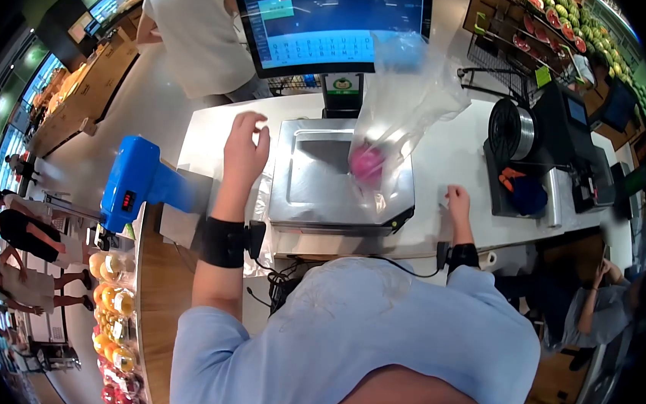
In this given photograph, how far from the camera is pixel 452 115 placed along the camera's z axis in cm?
31.7

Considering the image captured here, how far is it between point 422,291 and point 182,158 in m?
0.96

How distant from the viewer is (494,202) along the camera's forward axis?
24.59 inches

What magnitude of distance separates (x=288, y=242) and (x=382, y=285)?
1.344 ft

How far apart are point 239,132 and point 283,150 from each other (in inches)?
10.93

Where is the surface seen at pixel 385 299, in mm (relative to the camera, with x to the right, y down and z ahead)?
(85, 131, 289)

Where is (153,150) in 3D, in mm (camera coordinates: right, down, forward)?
(-430, -130, 473)

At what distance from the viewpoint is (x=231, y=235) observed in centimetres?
36.6

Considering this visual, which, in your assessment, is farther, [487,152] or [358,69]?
[487,152]

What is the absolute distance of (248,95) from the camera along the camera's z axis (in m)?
1.09

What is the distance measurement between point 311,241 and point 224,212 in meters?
0.36

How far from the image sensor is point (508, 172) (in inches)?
23.09

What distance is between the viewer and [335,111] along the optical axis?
74.6 centimetres

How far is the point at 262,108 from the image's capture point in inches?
33.90

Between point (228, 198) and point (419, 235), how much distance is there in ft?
1.78

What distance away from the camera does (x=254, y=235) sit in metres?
0.41

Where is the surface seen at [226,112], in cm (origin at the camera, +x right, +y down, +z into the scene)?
(-40.5, -37.7, 88.1)

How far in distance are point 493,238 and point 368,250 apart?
0.45m

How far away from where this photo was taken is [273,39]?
1.308 ft
